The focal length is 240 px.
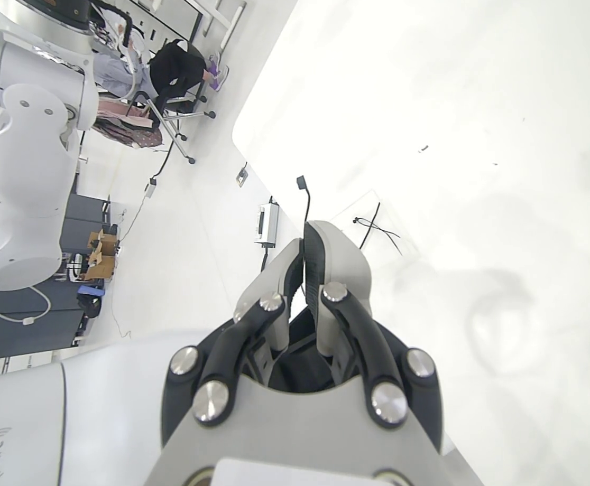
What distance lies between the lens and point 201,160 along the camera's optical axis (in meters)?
2.377

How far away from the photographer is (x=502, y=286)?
219 mm

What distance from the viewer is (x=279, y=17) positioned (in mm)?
1737

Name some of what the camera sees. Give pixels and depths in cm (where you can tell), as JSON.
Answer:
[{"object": "table", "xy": [474, 78], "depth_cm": 25.3}, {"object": "zip tie", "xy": [308, 203]}]

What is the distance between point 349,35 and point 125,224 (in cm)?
455.4

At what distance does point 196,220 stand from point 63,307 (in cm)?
319.0

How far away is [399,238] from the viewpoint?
0.291m

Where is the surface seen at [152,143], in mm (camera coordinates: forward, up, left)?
(2260, 955, 1351)

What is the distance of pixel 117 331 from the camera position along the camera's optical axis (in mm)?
3444

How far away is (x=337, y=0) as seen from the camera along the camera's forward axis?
0.414m

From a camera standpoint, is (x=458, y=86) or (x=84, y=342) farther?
(x=84, y=342)

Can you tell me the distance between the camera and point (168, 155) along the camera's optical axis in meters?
3.026

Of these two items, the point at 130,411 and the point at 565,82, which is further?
the point at 130,411

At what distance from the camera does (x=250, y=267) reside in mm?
1582

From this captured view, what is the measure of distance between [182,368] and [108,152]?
5666 millimetres

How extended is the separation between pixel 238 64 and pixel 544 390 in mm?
2700

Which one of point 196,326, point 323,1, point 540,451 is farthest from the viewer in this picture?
point 196,326

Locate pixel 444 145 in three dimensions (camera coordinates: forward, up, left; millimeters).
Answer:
(266, 116, -177)
